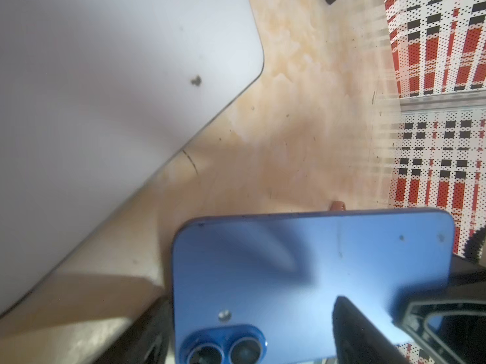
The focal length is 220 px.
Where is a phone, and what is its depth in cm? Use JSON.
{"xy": [263, 271], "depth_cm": 9.7}
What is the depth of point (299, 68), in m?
0.17
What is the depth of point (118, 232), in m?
0.08
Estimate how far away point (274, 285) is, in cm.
10.0
